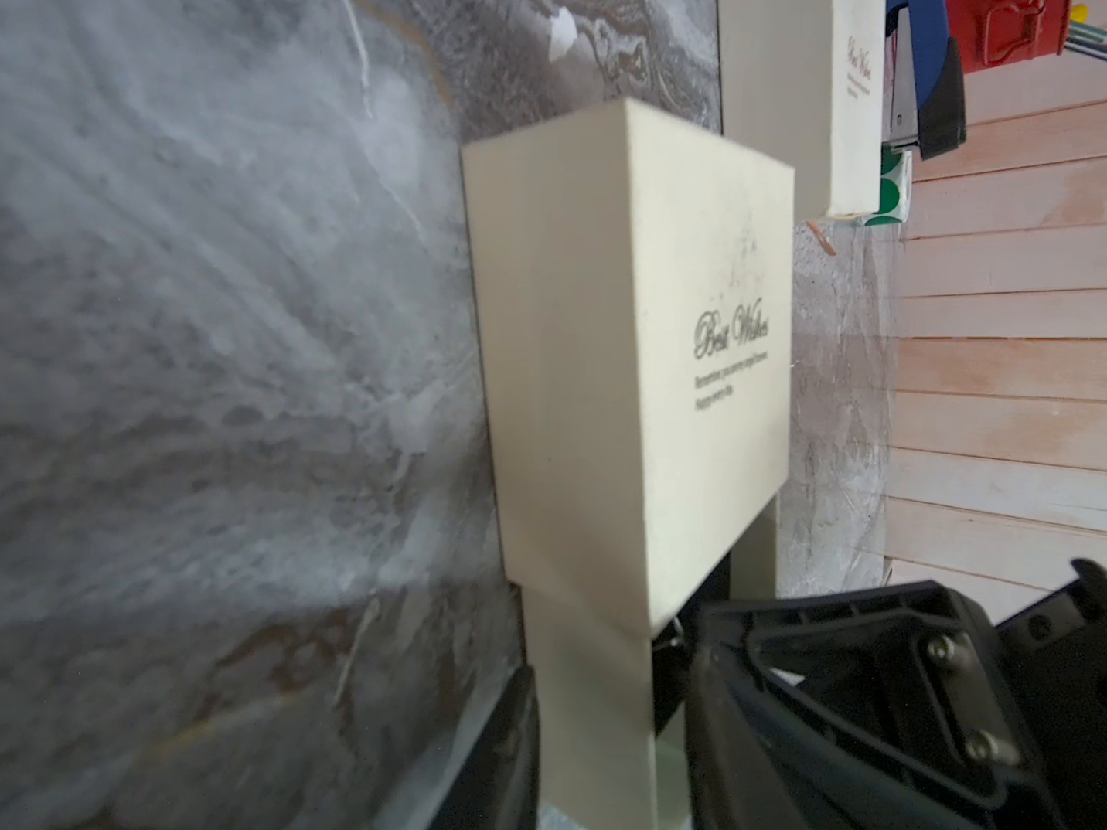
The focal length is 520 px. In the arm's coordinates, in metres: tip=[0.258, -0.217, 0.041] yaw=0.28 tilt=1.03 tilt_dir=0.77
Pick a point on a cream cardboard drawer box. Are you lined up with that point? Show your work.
Cream cardboard drawer box: at (629, 217)
Where the gripper would land if lowered vertically: (613, 681)
Gap right in the image ≈ -0.014 m, ignoring height (the point only appears right of the landing spot because of the viewpoint)
Gap up in the image ≈ 0.074 m
Image right, in the arm's axes = (cos(yaw), sin(yaw)) = (cos(0.28), sin(0.28)) = (0.961, 0.276)
Image up, in the arm's axes = (-sin(yaw), cos(yaw)) = (-0.276, 0.961)
Move = gap right × image right + gap up × image up = -0.014 × (0.961, 0.276) + 0.074 × (-0.276, 0.961) = (-0.034, 0.067) m
Goal = tip + move = (0.258, -0.217) + (-0.034, 0.067) = (0.224, -0.150) m
Length of the move = √((-0.034)² + 0.067²) = 0.075 m
Lined up (within 0.02 m)? 0.075 ≥ 0.02, so no
